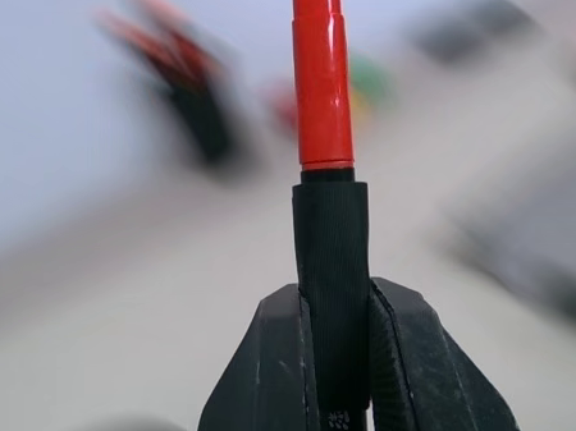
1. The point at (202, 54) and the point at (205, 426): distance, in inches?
The distance is about 19.1 inches.
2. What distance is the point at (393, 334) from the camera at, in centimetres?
Roughly 7.7 centimetres.
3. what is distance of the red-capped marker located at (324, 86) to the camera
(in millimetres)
Looks like 96 millimetres.
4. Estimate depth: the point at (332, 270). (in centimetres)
Its depth is about 9.0 centimetres.
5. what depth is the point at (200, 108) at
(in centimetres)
Close to 51.3 centimetres.
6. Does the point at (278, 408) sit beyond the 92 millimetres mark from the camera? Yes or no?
No
